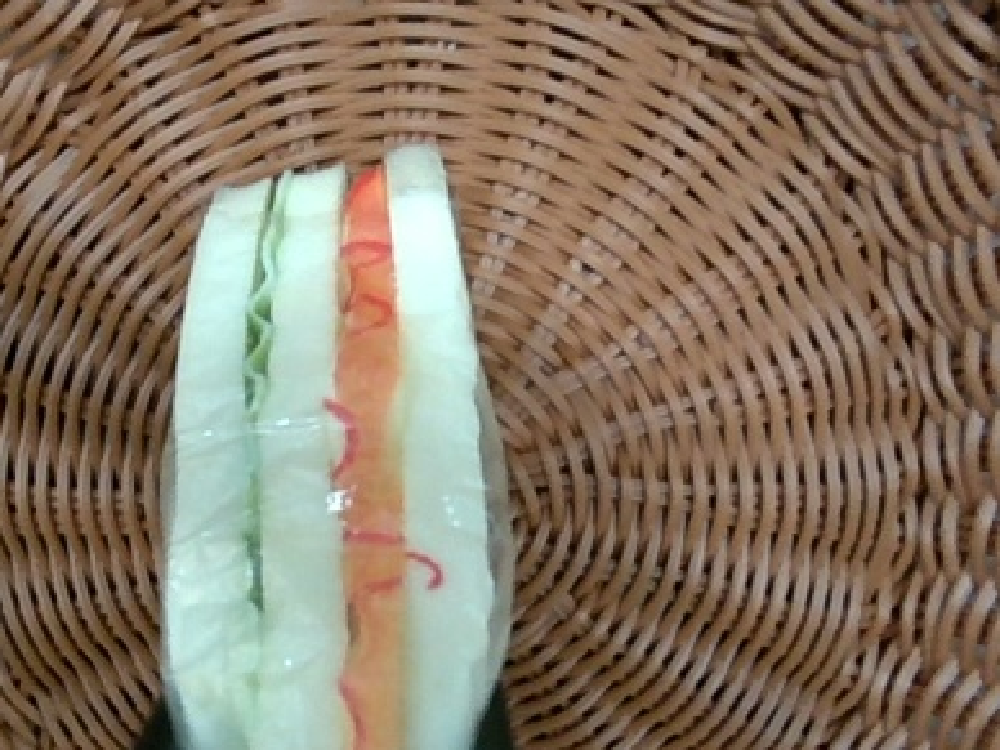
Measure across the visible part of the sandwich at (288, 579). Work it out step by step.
Real size ≈ 4.9 cm
Edge pixels: (166, 574), (508, 589)
Size in pixels = sqrt((508 - 166)^2 + (589 - 574)^2) = 342 px
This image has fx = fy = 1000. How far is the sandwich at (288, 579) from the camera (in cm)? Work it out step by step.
Depth = focal length * real size / size in pixels = 1000 * 4.9 / 342 = 14.3 cm
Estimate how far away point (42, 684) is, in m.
0.234
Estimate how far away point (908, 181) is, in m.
0.194
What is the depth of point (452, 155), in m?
0.208
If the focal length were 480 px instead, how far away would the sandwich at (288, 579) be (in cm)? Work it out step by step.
Depth = focal length * real size / size in pixels = 480 * 4.9 / 342 = 6.9 cm
